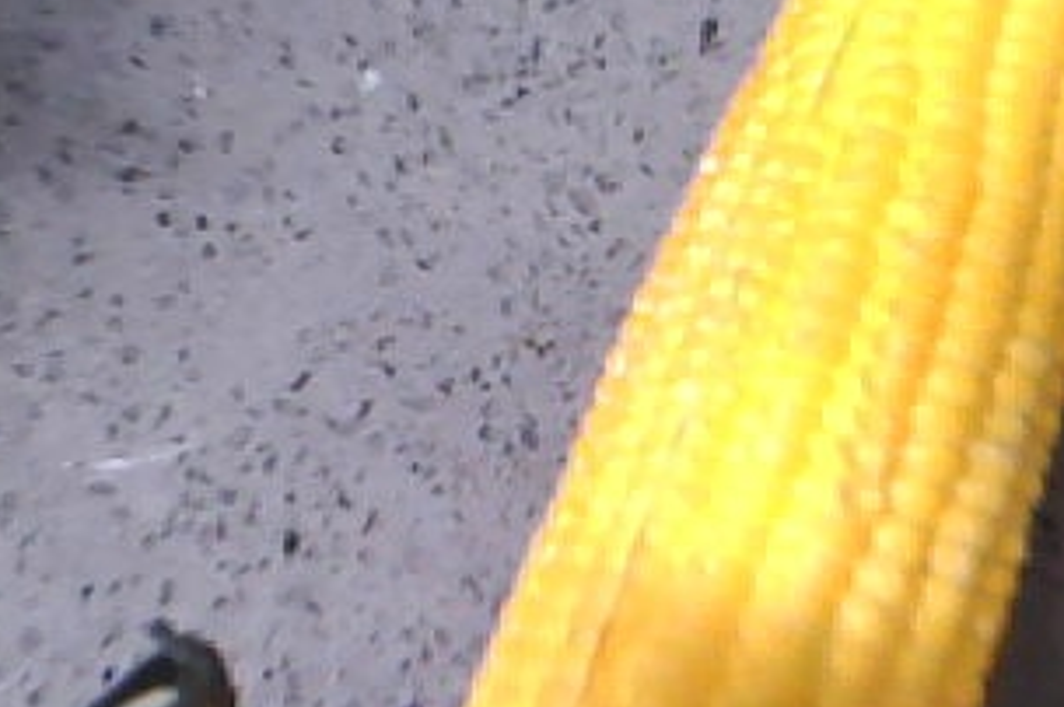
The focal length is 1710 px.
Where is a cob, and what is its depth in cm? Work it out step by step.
Position in the image: (817, 498)
Opposite edges: (594, 398), (1028, 535)
Size in pixels = √((1028 − 594)² + (535 − 398)²) = 455 px
Physical size ≈ 4.9 cm
Depth = focal length × physical size ÷ size in pixels = 1710 × 4.9 ÷ 455 = 18.4 cm
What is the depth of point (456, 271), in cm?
22.9
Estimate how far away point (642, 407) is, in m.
0.181
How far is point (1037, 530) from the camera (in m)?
0.213
